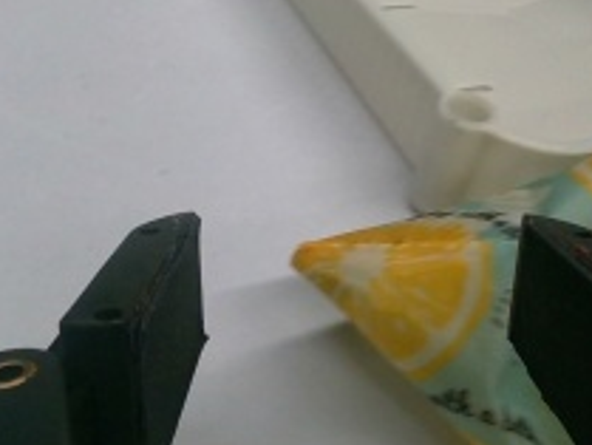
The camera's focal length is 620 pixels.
Input: If you stretched a string from the spot at (154, 267) straight to the spot at (465, 211), how long would it be? Answer in centimetres. Just the number.
Output: 8.3
Input: What's the camera's distance to the spot at (465, 211)? Answer in centimetres. Just the number.
Output: 14.1
Input: How far would I have to move to get from the spot at (454, 137) to the spot at (131, 284) in a straight line? Answer in centimetres. Just the number.
Output: 11.4
